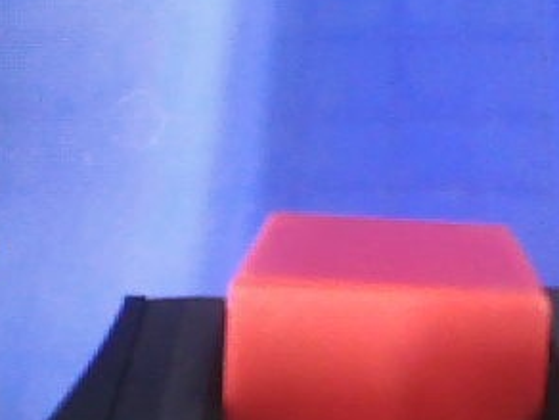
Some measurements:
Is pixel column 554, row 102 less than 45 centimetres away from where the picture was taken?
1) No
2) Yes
2
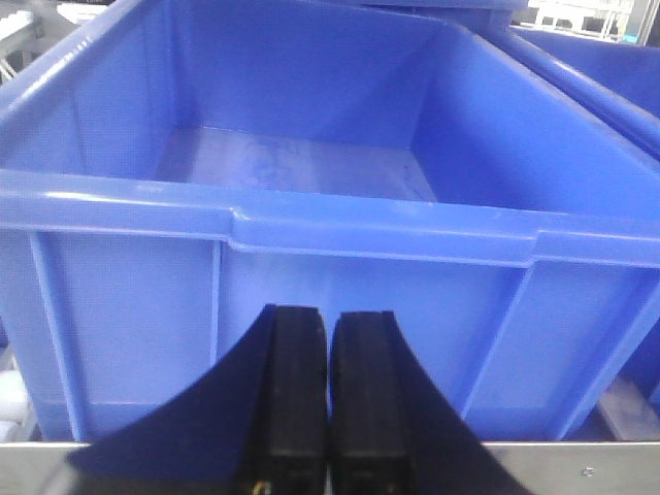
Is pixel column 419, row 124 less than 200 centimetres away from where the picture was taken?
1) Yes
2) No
1
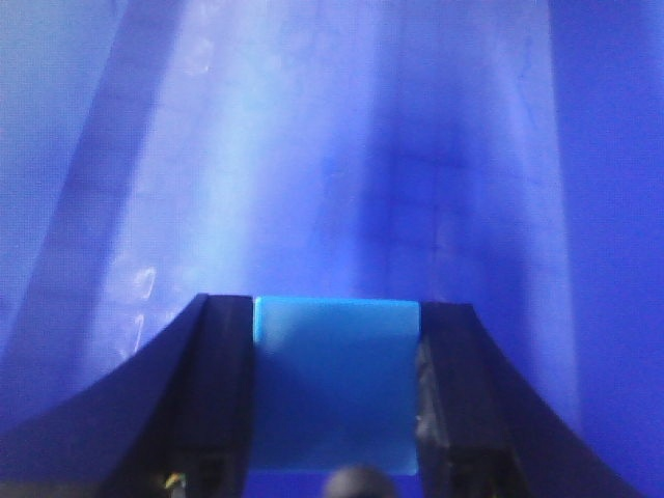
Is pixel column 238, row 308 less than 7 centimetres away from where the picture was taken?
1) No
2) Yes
1
